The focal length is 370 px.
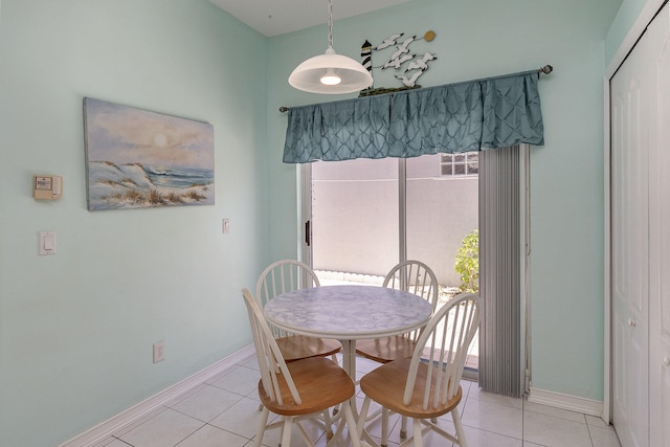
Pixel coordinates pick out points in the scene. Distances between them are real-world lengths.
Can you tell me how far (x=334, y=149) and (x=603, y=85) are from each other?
178cm

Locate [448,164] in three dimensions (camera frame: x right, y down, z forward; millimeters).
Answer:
(857, -442, 2795)

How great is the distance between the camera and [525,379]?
2438 millimetres

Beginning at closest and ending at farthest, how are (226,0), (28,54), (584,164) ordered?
1. (28,54)
2. (584,164)
3. (226,0)

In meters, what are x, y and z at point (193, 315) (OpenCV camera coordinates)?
(-1.02, 0.66, 2.67)

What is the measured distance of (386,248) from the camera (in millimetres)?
3105

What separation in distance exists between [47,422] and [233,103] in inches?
93.0

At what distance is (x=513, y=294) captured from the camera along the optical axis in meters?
2.43

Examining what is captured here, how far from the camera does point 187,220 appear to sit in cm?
261

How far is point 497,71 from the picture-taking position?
2.45 meters

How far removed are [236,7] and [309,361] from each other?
2.59 m

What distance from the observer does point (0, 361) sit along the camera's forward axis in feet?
5.49

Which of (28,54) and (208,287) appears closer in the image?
(28,54)

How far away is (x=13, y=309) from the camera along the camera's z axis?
67.5 inches

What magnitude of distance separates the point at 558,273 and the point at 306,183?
2.05m

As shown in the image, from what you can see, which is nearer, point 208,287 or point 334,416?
point 334,416

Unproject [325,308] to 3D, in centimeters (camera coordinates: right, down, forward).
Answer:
(-5, 44, 192)

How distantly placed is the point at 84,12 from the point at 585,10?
111 inches

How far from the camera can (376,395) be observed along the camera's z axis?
5.37 ft

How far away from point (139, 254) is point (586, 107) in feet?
9.36

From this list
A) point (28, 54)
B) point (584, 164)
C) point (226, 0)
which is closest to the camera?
point (28, 54)

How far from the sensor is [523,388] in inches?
96.0

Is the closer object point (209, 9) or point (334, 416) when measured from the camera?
point (334, 416)
